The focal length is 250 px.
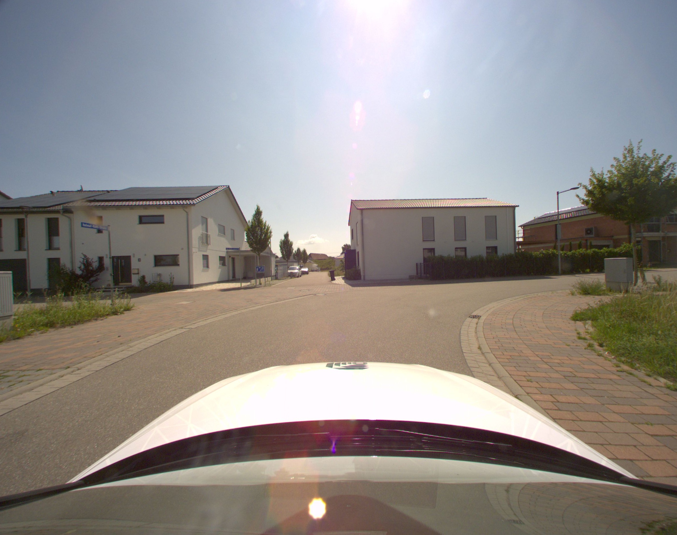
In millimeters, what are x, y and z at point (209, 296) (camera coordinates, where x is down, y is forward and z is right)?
(1558, 13207, -6958)

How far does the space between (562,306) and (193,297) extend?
49.9 ft

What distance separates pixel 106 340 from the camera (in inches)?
209

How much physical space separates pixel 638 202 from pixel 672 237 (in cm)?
2669

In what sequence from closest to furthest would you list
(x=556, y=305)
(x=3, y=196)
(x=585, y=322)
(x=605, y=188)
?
(x=585, y=322)
(x=556, y=305)
(x=605, y=188)
(x=3, y=196)

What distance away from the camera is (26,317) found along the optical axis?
20.8 feet

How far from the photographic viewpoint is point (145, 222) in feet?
70.7

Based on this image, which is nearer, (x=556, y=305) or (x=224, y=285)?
(x=556, y=305)

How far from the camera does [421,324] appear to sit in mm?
6466

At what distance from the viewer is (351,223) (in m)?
28.5

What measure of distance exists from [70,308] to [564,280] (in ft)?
77.3

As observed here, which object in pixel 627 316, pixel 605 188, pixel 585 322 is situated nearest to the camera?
pixel 627 316

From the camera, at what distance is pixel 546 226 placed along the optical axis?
3397 cm

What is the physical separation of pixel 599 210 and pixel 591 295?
457cm

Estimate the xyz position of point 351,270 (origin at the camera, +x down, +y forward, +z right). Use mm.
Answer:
(371, 23229, 780)

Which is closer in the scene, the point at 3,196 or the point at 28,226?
the point at 28,226

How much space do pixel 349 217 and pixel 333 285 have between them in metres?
12.8

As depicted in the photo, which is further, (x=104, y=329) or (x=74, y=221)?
(x=74, y=221)

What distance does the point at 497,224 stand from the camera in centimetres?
2228

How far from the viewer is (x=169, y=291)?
16.6 meters

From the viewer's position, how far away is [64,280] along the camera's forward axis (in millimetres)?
16256

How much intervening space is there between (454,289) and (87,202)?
2624cm

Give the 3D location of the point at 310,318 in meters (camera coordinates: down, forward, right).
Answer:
(1.50, 7.35, -0.94)
